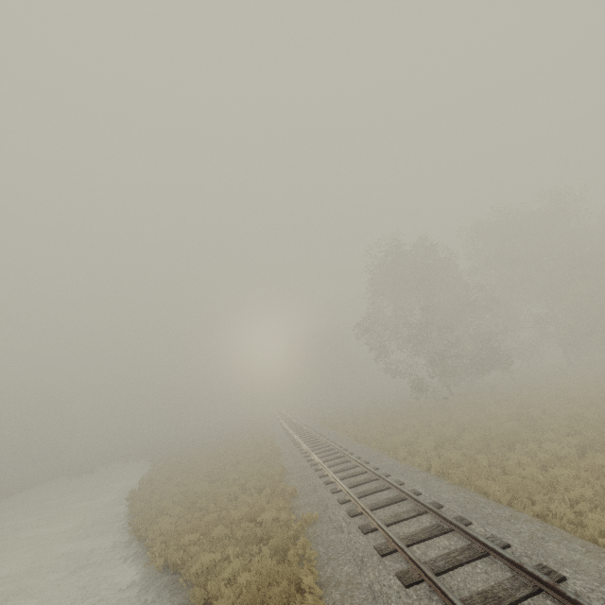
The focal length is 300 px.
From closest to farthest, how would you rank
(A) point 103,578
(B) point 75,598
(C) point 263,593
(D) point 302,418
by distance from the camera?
(C) point 263,593 < (B) point 75,598 < (A) point 103,578 < (D) point 302,418

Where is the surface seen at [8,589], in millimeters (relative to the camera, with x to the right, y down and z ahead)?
(-12083, 11811, 12453)

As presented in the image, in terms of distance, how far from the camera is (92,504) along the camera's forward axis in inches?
946

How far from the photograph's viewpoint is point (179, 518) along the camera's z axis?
14273 mm

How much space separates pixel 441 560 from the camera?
6.46 metres

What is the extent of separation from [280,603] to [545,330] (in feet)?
114

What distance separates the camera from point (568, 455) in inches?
451

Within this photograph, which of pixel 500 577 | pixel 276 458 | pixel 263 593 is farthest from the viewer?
pixel 276 458

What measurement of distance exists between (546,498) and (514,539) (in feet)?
10.0

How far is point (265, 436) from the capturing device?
3319cm

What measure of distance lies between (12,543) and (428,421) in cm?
2821

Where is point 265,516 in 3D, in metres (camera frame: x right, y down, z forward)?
(-1.42, 8.12, 11.47)

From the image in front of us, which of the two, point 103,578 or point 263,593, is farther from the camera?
point 103,578

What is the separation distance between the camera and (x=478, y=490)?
10.2 m

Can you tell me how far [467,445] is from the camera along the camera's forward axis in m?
14.2

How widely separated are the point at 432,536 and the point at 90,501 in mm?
29764

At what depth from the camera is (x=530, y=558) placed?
236 inches

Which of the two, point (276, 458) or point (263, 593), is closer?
point (263, 593)

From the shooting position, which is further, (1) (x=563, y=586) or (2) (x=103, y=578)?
(2) (x=103, y=578)

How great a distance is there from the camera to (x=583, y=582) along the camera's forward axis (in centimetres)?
517
